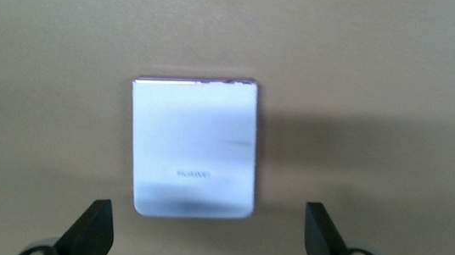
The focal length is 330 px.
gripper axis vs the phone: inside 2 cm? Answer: nope
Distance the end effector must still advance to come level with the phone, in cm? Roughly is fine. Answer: 4 cm in the pointing direction.
